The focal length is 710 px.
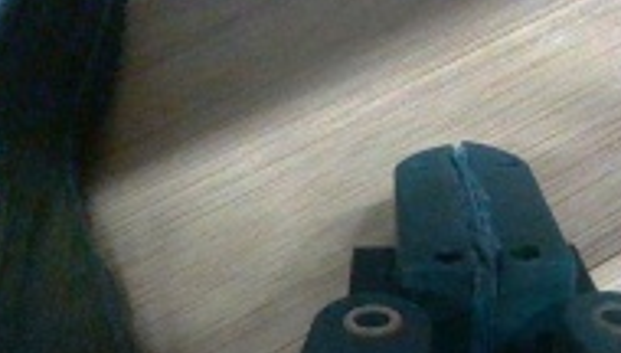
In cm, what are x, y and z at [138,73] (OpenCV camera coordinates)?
(-3.5, -2.1, 15.2)

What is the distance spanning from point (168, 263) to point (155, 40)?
58mm

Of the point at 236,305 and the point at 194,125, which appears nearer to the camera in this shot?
the point at 236,305

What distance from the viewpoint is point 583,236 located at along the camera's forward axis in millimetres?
103

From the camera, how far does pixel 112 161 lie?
137 mm

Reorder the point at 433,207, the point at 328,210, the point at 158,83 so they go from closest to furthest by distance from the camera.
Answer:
the point at 433,207 → the point at 328,210 → the point at 158,83

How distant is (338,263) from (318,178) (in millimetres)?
29

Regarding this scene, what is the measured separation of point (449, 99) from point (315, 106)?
2.6 centimetres

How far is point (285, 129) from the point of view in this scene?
136 millimetres

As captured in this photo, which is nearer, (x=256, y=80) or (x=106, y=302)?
(x=106, y=302)

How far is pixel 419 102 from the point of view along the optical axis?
132 millimetres

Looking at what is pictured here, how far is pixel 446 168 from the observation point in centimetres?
9.5

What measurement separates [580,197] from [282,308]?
52 millimetres

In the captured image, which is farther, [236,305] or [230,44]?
[230,44]

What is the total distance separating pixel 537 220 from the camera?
8.0 centimetres

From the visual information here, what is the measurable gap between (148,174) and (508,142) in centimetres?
6.5

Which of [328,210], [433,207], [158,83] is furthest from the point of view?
[158,83]

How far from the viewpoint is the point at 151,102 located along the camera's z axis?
14.7 centimetres

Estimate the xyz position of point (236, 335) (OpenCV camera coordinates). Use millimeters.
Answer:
(-10, 22, 99)

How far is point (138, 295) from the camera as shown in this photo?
0.348 feet

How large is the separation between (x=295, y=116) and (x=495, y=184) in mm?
57

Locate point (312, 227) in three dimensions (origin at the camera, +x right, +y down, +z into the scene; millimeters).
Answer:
(1, 8, 112)

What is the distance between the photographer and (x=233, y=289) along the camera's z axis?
0.368 ft
